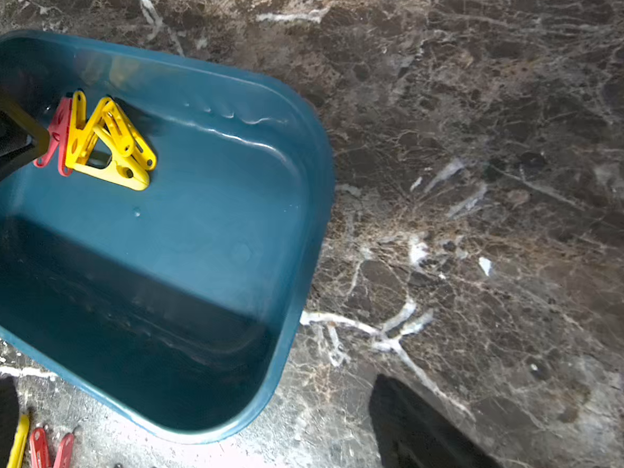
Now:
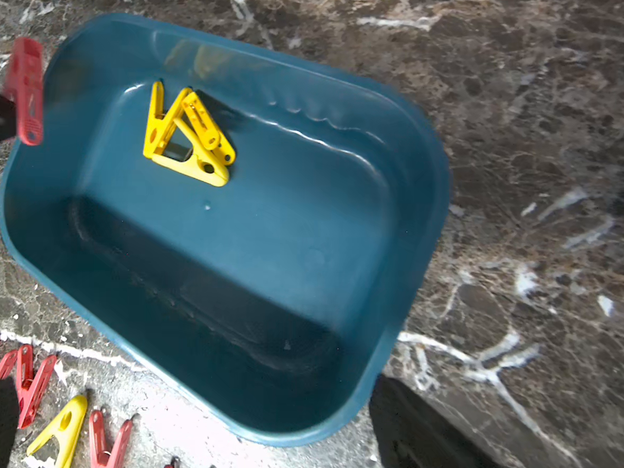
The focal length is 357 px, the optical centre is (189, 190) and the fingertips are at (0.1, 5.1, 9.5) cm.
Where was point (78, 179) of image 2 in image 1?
[10, 199]
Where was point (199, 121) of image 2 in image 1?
[116, 128]
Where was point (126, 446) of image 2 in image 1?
[69, 459]
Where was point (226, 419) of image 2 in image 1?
[156, 425]
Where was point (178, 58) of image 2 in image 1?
[94, 69]
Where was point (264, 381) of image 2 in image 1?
[197, 379]
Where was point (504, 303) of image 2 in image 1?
[401, 274]
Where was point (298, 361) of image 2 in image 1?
[228, 354]
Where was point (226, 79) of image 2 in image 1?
[140, 86]
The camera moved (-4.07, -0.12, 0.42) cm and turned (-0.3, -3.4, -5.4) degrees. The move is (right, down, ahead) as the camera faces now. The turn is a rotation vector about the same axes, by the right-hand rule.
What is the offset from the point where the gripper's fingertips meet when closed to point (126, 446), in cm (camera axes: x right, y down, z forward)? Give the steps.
Match in image 1: (69, 459)
Lens distortion: small
Corrected for the turn = (69, 459) rotated by (0.3, 3.4, 5.4) degrees = (69, 440)
Parallax in x = 69 − 126 = -57 px
Pixels from centre = 69 − 189 = -120 px
Depth = (focal length × move right − pixels from centre × move ahead) / parallax = (357 × (-4.07) − (-120) × 0.42) / (-57) = (-1452.99 − (-50.4)) / (-57) = -1402.59 / (-57) = 24.6 cm
Right of the camera ≈ -4.4 cm
Down from the camera ≈ 16.4 cm
Offset = (right, down, depth) − fingertips = (-4.4, 16.4, 24.6) − (0.1, 5.1, 9.5) = (-4.5, 11.3, 15.1) cm
Is that point where the fingertips would close? no
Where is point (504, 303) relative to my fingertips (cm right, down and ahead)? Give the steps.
Match in image 1: (401, 274)
Lens distortion: small
Corrected for the turn = (401, 274) rotated by (0.3, 3.4, 5.4) degrees = (421, 296)
Parallax in x = 421 − 504 = -83 px
Pixels from centre = 421 − 189 = 232 px
Depth = (focal length × move right − pixels from centre × move ahead) / parallax = (357 × (-4.07) − 232 × 0.42) / (-83) = (-1452.99 − 97.44) / (-83) = -1550.43 / (-83) = 18.7 cm
Right of the camera ≈ 16.6 cm
Down from the camera ≈ 5.5 cm
Offset = (right, down, depth) − fingertips = (16.6, 5.5, 18.7) − (0.1, 5.1, 9.5) = (16.5, 0.4, 9.2) cm
Is that point where the fingertips would close? no
